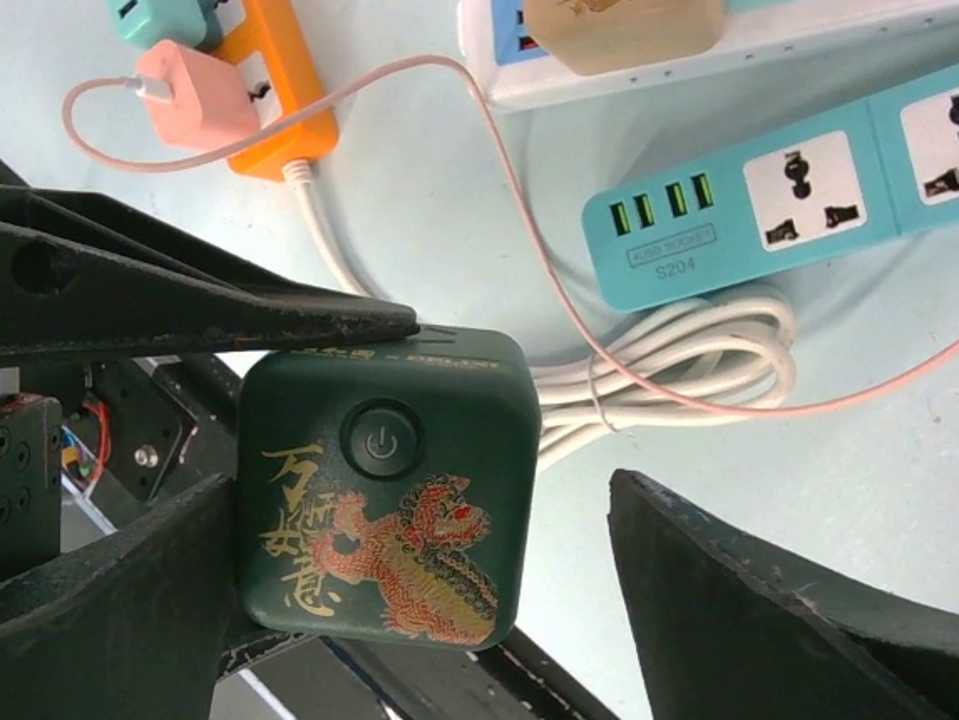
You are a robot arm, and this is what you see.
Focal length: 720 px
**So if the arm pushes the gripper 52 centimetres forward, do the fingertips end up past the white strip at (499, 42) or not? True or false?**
true

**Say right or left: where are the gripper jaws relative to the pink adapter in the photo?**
right

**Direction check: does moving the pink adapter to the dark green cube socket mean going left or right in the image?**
right

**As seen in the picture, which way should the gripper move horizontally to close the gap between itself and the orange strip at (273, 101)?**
left

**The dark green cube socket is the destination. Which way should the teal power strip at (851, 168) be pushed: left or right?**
left

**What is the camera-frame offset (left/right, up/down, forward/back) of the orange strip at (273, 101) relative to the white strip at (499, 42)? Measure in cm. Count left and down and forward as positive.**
[10, 0, 5]

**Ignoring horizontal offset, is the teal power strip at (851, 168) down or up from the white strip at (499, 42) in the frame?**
down

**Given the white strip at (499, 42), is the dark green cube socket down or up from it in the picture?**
down

